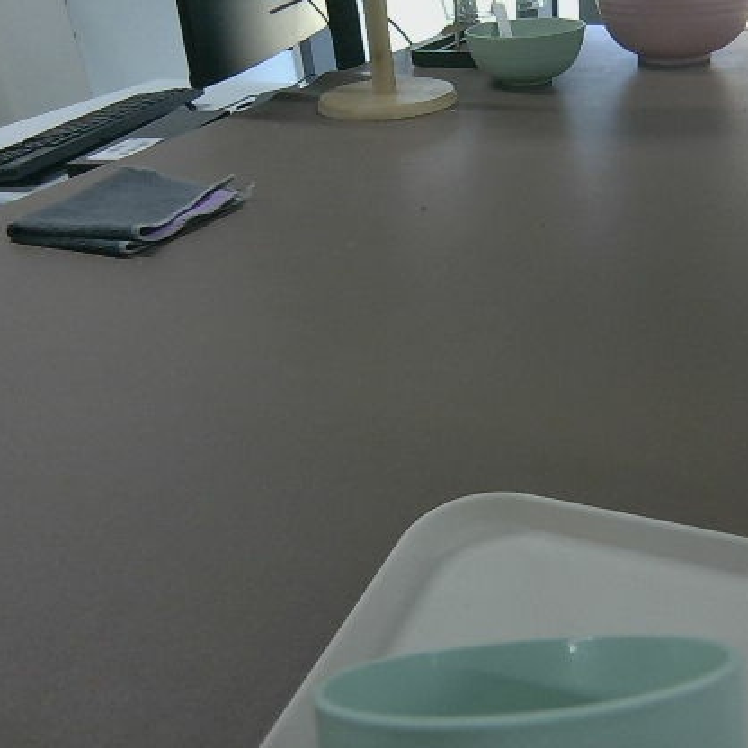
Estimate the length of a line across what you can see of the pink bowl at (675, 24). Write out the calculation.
True size ≈ 16.2 cm
Edges: (599, 11), (746, 19)
Apparent size = √((746 − 599)² + (19 − 11)²) = 147 px
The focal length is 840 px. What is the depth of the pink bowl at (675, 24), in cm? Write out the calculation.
Depth = focal length × true size ÷ apparent size = 840 × 16.2 ÷ 147 = 92.6 cm
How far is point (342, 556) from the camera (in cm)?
28.8
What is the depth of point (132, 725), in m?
0.234
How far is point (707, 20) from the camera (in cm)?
90.6
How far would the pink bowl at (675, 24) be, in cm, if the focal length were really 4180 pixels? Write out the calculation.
Depth = focal length × true size ÷ apparent size = 4180 × 16.2 ÷ 147 = 460.7 cm
